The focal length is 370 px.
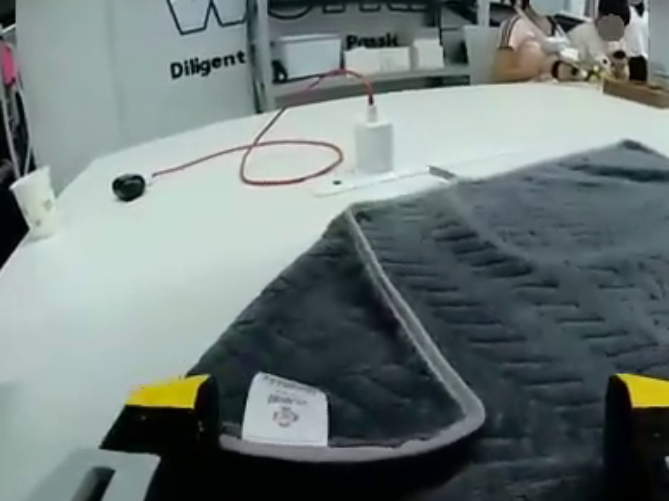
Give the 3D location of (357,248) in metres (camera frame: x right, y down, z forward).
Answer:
(0.016, -0.001, 0.257)

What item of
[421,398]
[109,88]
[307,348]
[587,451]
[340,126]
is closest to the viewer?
[587,451]

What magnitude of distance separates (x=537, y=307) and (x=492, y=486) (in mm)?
116

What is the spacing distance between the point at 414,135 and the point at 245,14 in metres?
2.19

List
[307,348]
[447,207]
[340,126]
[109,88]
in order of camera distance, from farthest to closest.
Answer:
[109,88] > [340,126] > [447,207] > [307,348]

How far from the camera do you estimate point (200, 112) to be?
7.391ft

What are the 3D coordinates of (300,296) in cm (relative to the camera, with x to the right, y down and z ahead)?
(-2.1, 2.8, 21.9)

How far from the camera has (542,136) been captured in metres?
0.49

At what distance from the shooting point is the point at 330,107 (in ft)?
2.72

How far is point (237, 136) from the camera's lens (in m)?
0.69

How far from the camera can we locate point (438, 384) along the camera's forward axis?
148 millimetres

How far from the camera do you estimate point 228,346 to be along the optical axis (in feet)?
0.59

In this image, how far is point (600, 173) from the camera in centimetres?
33.9

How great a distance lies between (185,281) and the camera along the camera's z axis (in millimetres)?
272

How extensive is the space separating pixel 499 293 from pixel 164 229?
325 mm

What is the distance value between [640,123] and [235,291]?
864 millimetres

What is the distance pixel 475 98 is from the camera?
32.05 inches

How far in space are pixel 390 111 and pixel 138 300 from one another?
25.58 inches

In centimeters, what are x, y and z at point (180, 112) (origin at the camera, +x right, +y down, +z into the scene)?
(-108.1, -88.3, 219.4)

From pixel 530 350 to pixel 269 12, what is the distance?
261.6cm

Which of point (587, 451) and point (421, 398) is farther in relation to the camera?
point (421, 398)

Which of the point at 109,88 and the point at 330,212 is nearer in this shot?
the point at 330,212

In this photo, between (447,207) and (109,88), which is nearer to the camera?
(447,207)
